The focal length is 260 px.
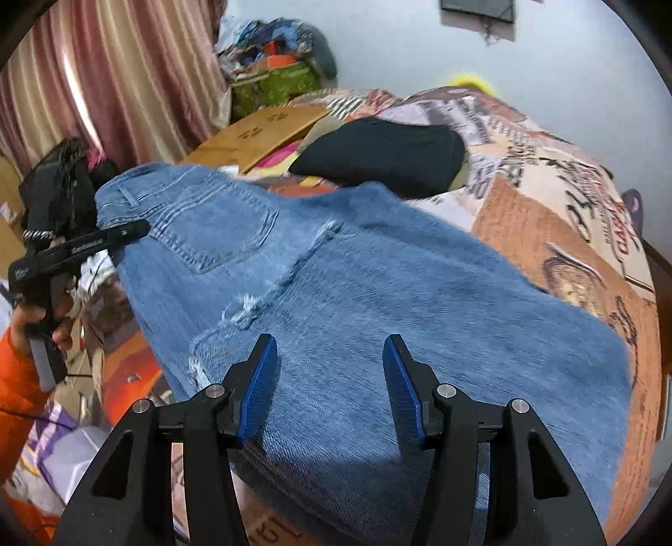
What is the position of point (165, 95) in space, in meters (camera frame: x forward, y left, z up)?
(1.036, 0.985, 1.109)

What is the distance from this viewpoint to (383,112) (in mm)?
602

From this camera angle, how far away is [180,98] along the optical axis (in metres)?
1.12

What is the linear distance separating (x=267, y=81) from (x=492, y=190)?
1.51 metres

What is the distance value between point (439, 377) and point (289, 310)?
0.09m

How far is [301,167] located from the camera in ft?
1.28

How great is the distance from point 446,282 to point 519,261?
137 millimetres

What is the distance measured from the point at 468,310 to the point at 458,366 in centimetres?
3.2

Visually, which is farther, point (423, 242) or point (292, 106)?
point (292, 106)

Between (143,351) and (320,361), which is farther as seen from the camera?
(143,351)

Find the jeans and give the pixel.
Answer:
(378,302)

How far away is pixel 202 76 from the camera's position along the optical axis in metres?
1.14

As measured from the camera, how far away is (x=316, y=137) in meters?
0.45

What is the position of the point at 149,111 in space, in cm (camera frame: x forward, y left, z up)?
(99.4, 103.8, 97.7)

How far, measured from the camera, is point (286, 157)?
47.5 cm

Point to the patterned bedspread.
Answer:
(559,217)

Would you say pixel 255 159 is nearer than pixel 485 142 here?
No

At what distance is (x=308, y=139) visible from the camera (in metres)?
0.45

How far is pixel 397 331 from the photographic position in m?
0.13
